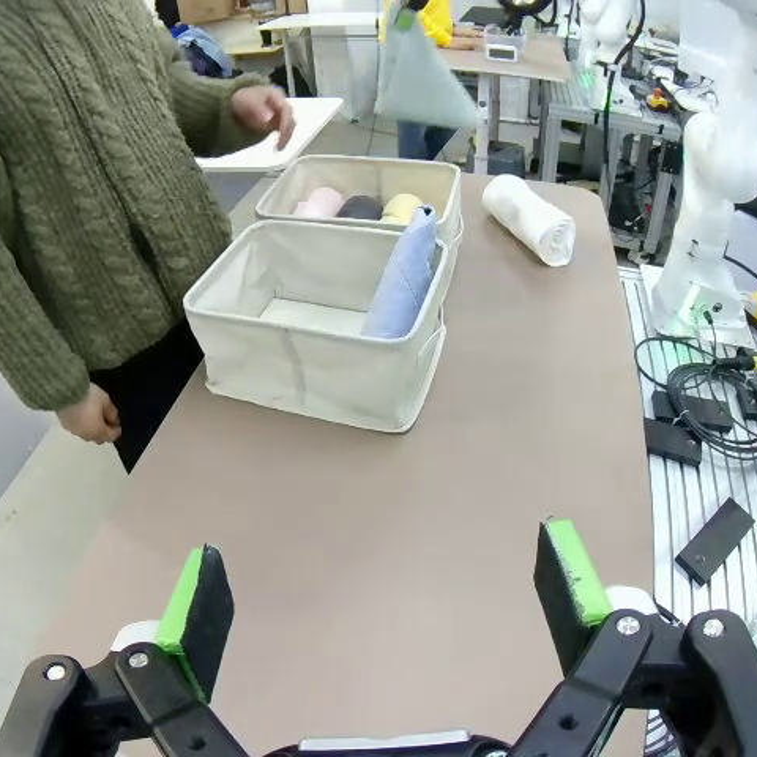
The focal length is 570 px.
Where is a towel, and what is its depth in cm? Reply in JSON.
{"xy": [406, 283], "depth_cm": 65.6}
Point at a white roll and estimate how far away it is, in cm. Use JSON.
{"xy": [535, 221], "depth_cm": 85.8}
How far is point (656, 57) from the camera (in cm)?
282.4
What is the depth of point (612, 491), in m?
0.58
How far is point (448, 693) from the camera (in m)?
0.45
